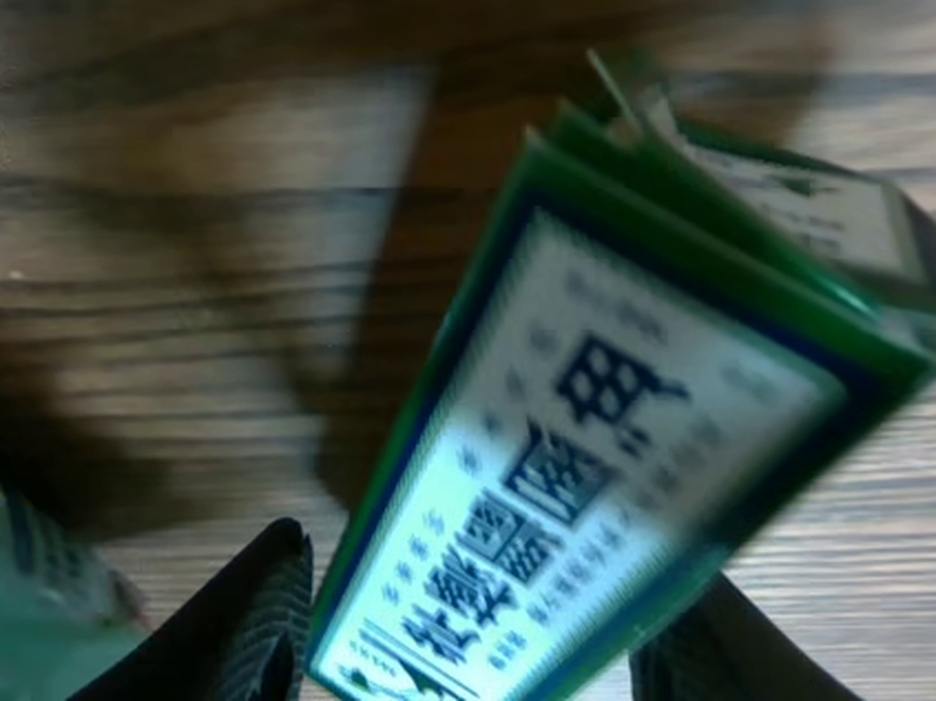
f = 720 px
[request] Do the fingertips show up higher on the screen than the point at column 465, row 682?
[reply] Yes.
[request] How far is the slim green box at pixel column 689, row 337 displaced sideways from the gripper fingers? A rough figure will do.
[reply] It comes to 2 cm to the right.
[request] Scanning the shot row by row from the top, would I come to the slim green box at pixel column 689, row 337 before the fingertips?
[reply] Yes.
